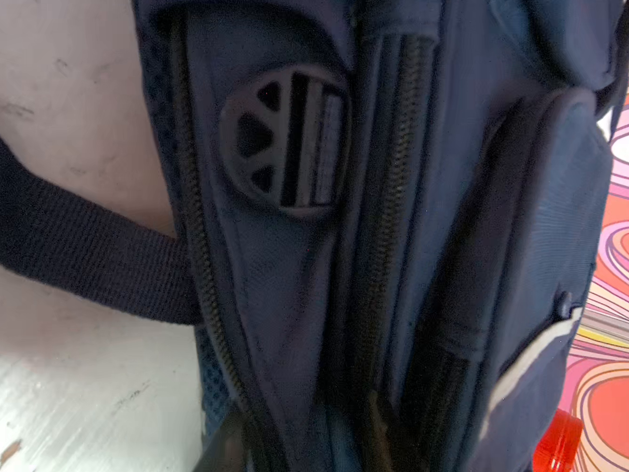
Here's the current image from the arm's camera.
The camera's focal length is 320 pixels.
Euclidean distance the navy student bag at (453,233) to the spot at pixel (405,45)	5.0 centimeters
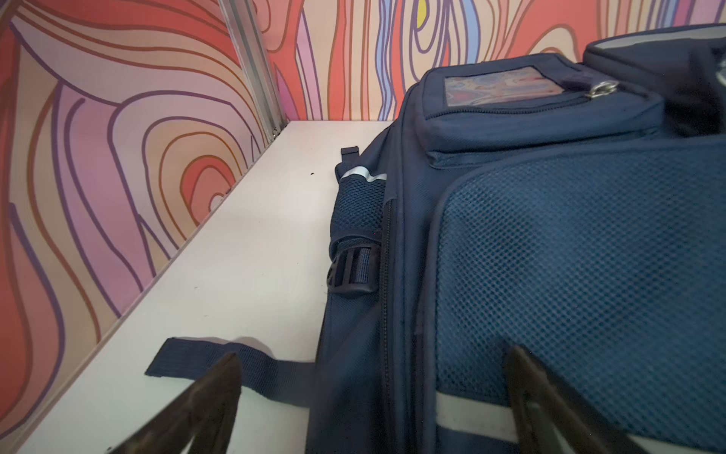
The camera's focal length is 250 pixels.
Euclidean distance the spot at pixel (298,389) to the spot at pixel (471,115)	19.4 centimeters
